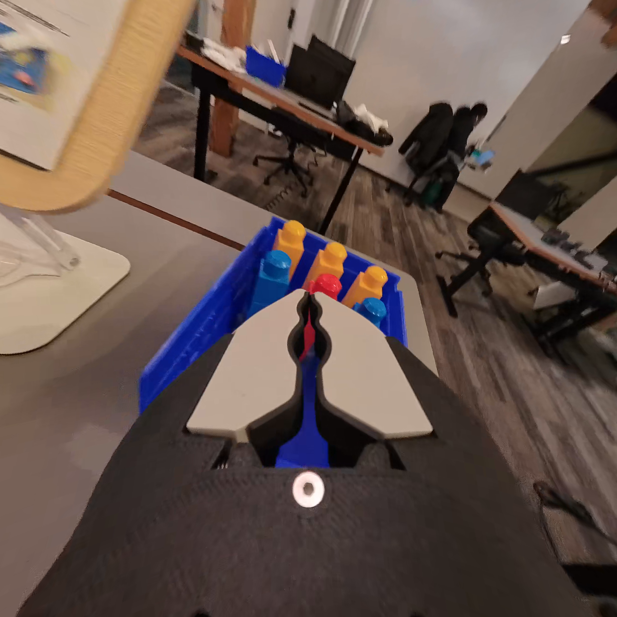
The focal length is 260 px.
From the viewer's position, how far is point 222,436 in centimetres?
6.4

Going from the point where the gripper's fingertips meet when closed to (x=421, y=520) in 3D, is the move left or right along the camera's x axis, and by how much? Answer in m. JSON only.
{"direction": "right", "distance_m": 0.020}

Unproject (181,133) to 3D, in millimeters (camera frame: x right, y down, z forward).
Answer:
(-1251, -1719, 2548)

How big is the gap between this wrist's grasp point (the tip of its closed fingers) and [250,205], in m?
0.502

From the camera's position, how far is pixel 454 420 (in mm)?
68

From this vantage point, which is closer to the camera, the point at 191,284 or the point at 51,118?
the point at 51,118

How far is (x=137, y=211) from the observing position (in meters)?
0.427

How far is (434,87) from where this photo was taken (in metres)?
3.394

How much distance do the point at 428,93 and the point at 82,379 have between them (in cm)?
468.9

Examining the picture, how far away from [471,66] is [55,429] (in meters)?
4.881

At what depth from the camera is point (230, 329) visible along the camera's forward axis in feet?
1.104

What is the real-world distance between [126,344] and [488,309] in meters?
2.991

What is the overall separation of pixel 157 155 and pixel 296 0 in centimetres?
232.4

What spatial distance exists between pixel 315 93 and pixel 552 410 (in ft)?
8.646

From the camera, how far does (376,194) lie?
3.616 metres

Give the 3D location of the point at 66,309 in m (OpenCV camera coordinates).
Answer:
(-0.261, 0.002, 0.280)

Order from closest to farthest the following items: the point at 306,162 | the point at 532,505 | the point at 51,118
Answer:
the point at 51,118 → the point at 532,505 → the point at 306,162

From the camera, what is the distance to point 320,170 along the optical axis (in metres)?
3.408

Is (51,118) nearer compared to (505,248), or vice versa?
(51,118)

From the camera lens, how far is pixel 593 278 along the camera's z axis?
1685mm

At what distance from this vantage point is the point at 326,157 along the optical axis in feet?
12.751

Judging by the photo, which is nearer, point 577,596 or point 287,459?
point 577,596

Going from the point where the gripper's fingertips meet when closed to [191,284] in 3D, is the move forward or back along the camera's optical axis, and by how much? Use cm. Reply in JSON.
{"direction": "forward", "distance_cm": 22.5}

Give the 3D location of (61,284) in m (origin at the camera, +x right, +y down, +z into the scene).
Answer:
(-0.283, -0.027, 0.296)

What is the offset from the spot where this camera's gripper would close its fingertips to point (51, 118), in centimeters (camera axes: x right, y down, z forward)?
(-16.0, -11.1, 1.6)

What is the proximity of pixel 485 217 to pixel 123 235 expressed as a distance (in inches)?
120.20

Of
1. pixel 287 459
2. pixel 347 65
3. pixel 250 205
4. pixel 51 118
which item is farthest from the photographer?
pixel 347 65
